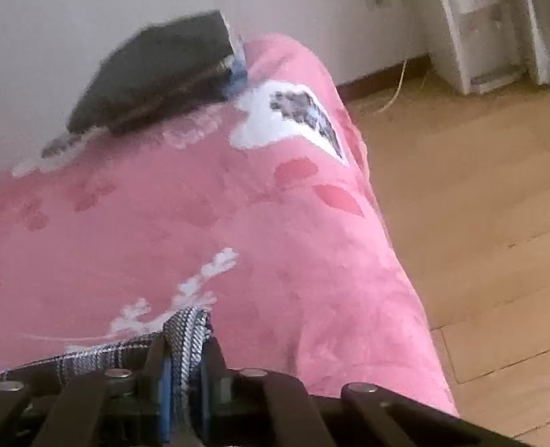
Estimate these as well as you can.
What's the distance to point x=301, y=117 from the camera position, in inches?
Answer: Close to 24.5 inches.
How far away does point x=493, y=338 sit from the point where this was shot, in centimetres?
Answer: It's about 84.7 centimetres away.
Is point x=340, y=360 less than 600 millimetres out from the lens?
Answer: Yes.
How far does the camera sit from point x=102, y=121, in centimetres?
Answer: About 72.6 centimetres.
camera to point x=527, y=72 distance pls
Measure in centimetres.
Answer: Estimated at 146.1 centimetres.
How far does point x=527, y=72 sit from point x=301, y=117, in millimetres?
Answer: About 1226 millimetres.
